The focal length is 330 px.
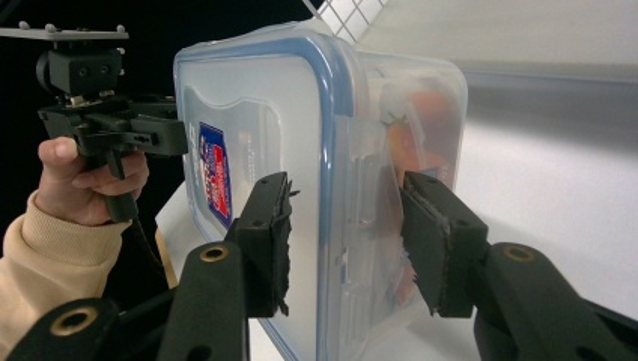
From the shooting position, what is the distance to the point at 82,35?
0.254m

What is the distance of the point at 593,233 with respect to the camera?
147 mm

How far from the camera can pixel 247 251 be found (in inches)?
2.87

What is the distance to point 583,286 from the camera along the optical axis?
0.140 m

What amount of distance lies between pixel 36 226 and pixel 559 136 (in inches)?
16.56

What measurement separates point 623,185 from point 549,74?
0.082 metres

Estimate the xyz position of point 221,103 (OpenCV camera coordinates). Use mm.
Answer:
(-58, -46, 195)

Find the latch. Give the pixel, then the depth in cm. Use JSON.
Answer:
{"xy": [369, 187], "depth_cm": 8.9}

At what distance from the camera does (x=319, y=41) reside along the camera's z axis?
86 mm

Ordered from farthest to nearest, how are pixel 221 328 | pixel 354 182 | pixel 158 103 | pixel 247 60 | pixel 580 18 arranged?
pixel 158 103 > pixel 580 18 > pixel 247 60 > pixel 354 182 > pixel 221 328

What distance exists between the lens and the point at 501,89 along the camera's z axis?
0.215 meters

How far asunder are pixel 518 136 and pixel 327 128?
16.0 centimetres

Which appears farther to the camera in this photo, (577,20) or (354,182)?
(577,20)

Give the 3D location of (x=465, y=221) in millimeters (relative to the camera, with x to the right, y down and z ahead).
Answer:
(33, 9, 72)

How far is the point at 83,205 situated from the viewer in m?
0.306

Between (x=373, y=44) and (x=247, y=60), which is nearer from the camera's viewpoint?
(x=247, y=60)

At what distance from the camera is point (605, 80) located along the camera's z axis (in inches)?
6.90

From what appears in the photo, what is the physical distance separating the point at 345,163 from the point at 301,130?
1.15 inches
